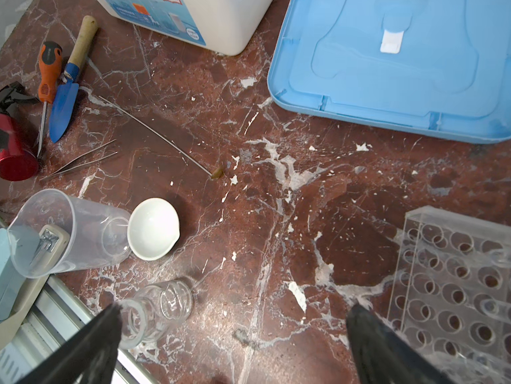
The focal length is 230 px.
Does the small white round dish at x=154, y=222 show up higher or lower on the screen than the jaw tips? higher
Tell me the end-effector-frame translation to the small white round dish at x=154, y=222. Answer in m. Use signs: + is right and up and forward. (-0.090, -0.072, 0.164)
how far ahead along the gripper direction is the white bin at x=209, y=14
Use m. 0.240
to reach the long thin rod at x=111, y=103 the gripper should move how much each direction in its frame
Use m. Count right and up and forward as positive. (-0.181, 0.036, 0.306)
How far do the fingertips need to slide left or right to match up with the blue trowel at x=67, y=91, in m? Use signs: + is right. -0.265
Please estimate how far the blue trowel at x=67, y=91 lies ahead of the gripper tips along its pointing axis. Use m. 0.338
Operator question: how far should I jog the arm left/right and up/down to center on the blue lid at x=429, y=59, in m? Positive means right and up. (0.211, 0.092)
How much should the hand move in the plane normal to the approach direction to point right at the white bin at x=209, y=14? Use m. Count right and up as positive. (-0.020, 0.133)
